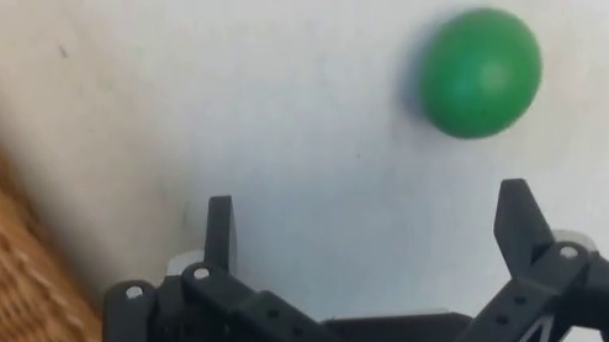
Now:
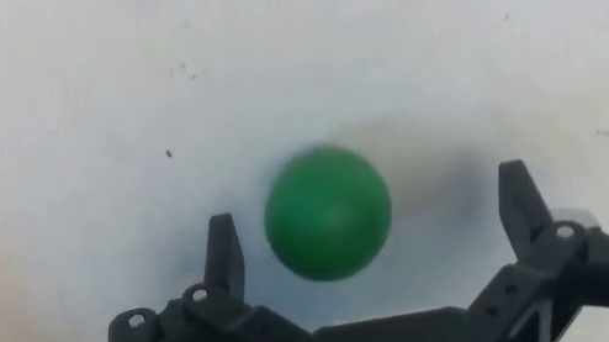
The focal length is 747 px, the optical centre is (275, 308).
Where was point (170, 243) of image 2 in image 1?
[307, 93]
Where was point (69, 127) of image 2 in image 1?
out of view
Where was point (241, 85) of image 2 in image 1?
out of view
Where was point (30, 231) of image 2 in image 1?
[181, 56]
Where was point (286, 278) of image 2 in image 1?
[403, 150]
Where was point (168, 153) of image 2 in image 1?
out of view
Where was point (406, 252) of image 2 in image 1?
[520, 142]
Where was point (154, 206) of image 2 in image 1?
[304, 51]
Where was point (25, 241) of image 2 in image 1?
[173, 65]
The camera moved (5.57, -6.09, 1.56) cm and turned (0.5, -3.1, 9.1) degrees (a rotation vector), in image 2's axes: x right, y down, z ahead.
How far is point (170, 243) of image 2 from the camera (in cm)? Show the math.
Match in image 1: (307, 93)
Lens distortion: small
Corrected for the turn = (307, 93) rotated by (-0.5, 3.1, -9.1) degrees = (313, 94)
Disparity in y = 94 - 243 = -149 px
Pixels from centre = 94 - 308 = -214 px
Depth = (focal length * move down - pixels from centre * move ahead) / disparity = (747 * (-6.09) - (-214) * 1.56) / (-149) = (-4549.23 - (-333.84)) / (-149) = -4215.39 / (-149) = 28.3 cm
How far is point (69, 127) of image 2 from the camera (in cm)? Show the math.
Match in image 1: out of view, so can't triangulate
Estimated depth ≈ 25.4 cm
